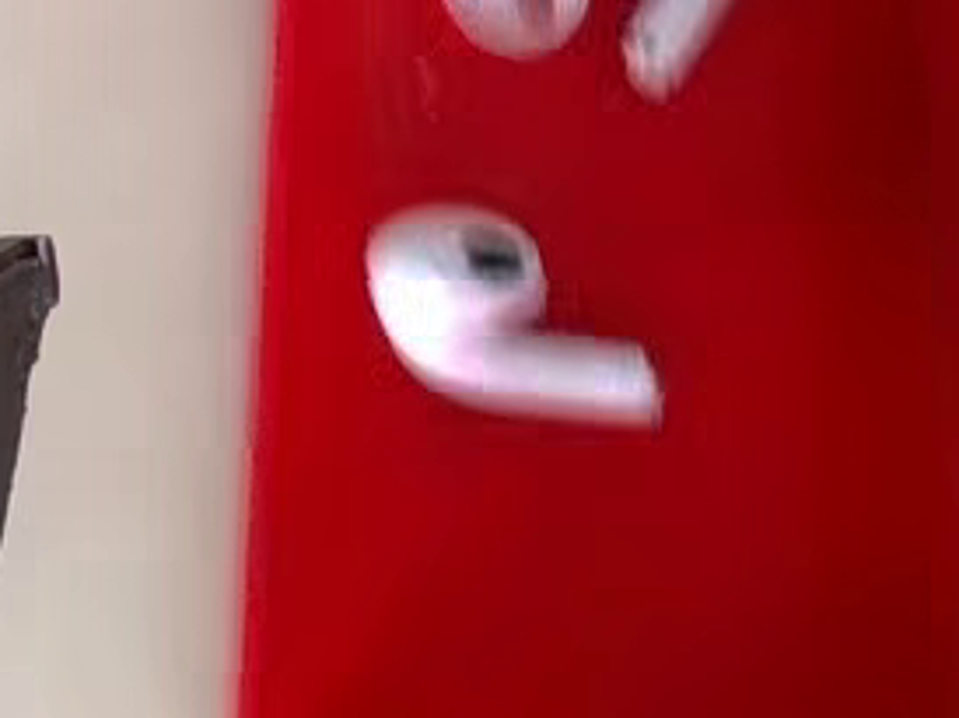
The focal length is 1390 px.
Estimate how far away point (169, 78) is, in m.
0.277
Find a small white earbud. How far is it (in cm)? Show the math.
Location: (456, 274)
Edge pixels: (386, 222), (582, 418)
Apparent size = √((582 - 386)² + (418 - 222)²) = 277 px
True size ≈ 5.2 cm
Depth = focal length · true size / apparent size = 1390 · 5.2 / 277 = 26.1 cm
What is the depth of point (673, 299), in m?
0.272
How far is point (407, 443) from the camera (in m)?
0.260
